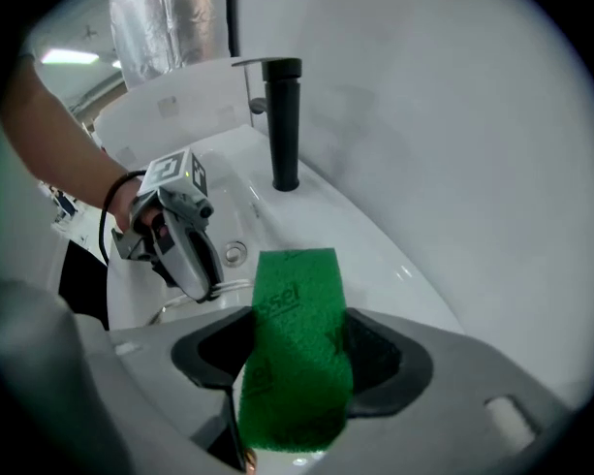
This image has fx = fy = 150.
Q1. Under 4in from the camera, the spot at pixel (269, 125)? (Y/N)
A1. N

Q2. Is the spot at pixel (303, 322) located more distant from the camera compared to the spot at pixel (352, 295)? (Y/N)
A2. N

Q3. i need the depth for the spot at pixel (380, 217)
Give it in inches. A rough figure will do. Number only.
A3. 8

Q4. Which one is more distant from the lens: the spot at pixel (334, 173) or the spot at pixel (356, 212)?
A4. spot at pixel (334, 173)

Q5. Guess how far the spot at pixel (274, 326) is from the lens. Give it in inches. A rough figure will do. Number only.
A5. 3

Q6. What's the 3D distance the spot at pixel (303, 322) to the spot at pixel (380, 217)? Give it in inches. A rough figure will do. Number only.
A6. 7

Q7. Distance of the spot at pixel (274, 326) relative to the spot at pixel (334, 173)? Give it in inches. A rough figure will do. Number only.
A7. 10

